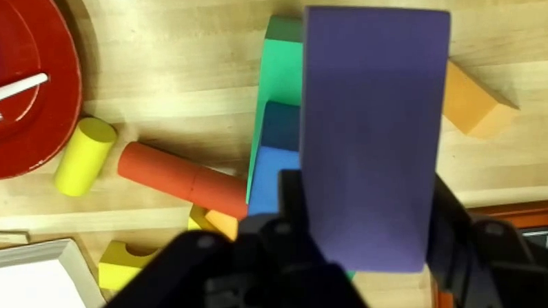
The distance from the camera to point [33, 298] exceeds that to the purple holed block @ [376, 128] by 0.44 meters.
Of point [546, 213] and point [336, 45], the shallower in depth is point [336, 45].
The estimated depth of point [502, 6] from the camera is 0.43 meters.
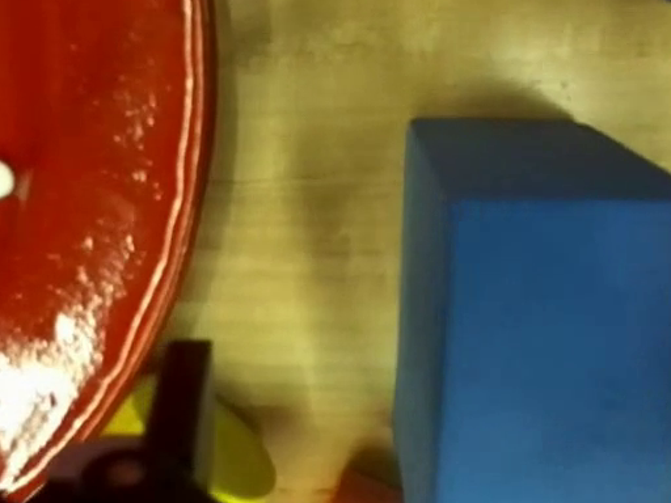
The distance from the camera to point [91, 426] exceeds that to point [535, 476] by 0.06 meters.
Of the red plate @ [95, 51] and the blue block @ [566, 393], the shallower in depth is the blue block.
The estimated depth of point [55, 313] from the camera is 0.20 meters.
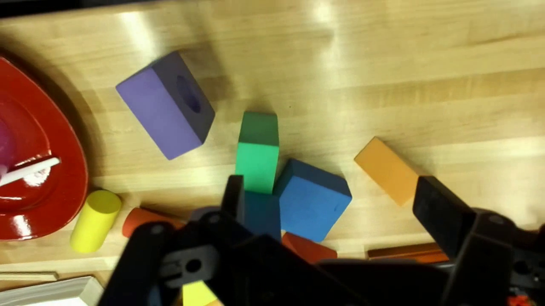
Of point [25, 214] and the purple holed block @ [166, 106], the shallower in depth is the purple holed block @ [166, 106].
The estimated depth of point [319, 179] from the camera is 0.35 meters.
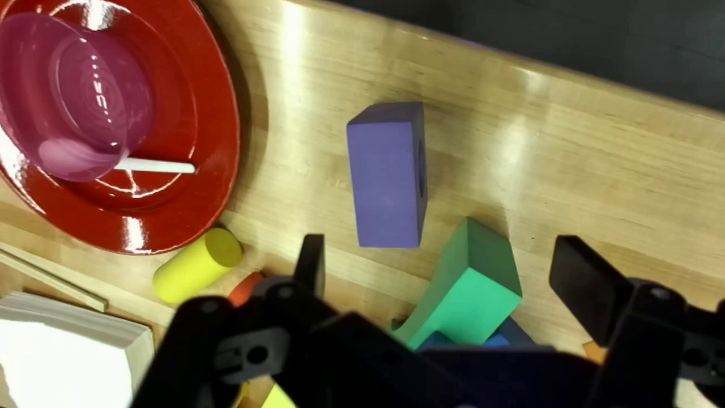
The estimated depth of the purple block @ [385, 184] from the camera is 0.23 meters.
